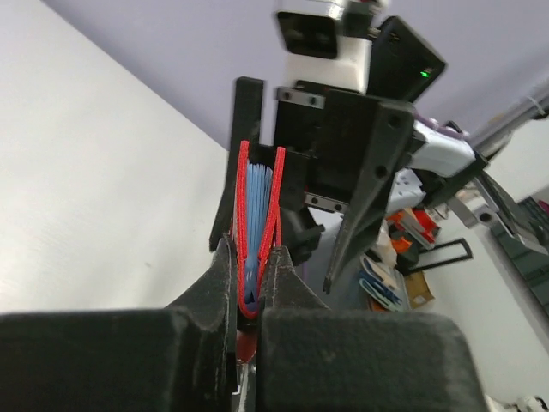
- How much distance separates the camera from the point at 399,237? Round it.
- 106 cm
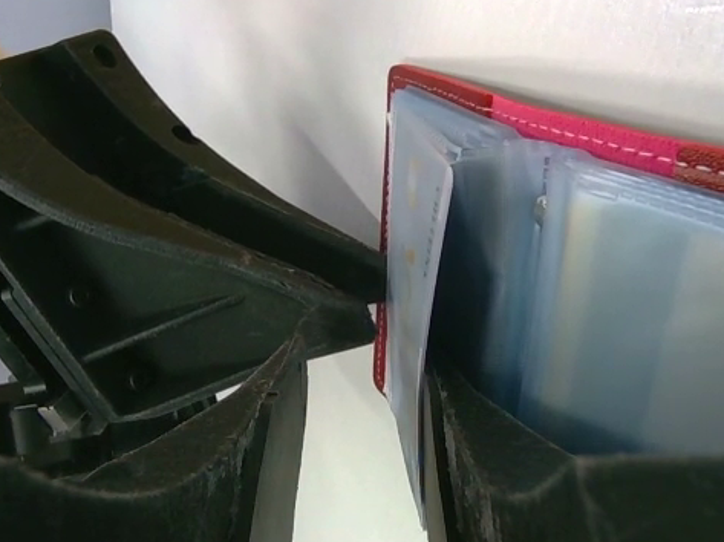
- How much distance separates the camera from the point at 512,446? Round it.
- 8 cm
